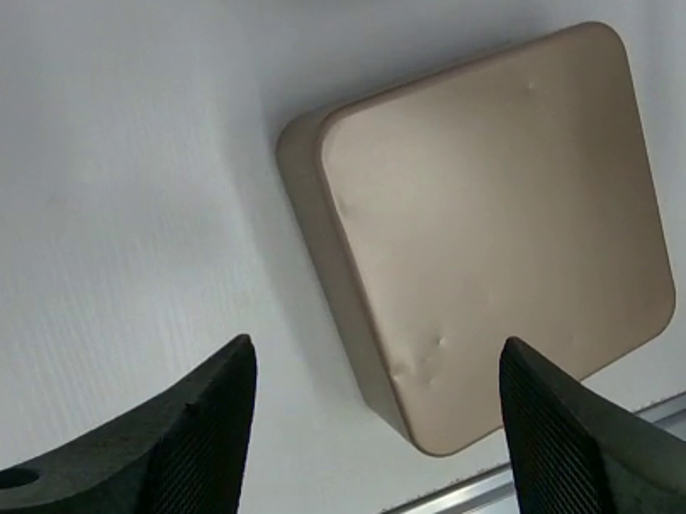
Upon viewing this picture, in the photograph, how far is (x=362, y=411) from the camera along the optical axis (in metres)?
0.387

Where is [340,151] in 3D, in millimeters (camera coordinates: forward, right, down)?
(295, -1, -46)

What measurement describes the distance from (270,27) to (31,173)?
0.442 ft

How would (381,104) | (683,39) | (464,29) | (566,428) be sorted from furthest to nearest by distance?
(683,39)
(464,29)
(381,104)
(566,428)

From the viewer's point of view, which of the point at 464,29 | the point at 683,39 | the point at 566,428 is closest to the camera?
the point at 566,428

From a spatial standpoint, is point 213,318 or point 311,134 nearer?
point 311,134

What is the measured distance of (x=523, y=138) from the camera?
323 mm

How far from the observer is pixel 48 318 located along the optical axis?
0.324m

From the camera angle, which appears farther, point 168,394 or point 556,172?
point 556,172

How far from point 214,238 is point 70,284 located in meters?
0.071

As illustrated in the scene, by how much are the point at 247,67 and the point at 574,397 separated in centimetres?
27.7

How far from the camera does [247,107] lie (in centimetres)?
34.4

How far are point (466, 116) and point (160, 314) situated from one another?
0.590 ft

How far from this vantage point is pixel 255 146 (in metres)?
0.348

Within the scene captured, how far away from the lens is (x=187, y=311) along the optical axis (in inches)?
13.62

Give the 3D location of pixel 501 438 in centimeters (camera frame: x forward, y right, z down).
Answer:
(42.7, 10.4, 11.9)

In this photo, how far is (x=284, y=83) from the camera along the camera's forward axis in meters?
0.349

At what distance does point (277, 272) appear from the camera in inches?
14.16

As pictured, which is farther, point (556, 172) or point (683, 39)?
point (683, 39)

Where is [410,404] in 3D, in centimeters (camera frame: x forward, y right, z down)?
(31.9, 3.2, 7.1)

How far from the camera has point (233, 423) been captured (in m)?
0.122

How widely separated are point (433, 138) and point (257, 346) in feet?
0.477

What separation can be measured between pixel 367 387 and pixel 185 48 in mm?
197
